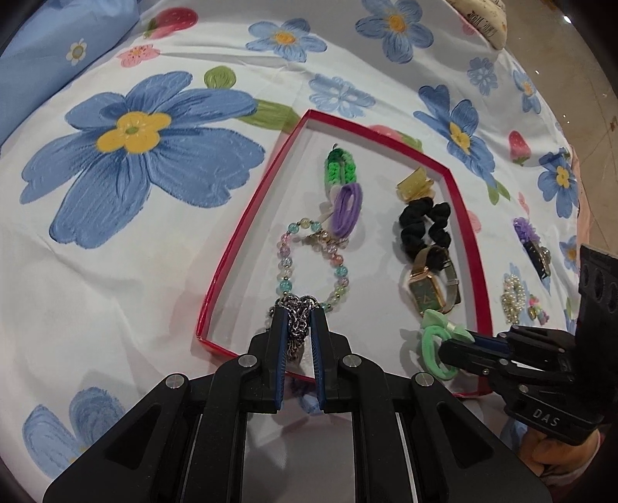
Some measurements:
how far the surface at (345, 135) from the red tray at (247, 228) 0.205 m
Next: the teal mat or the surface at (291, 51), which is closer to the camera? I don't see any teal mat in this image.
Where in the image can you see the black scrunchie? (425, 228)
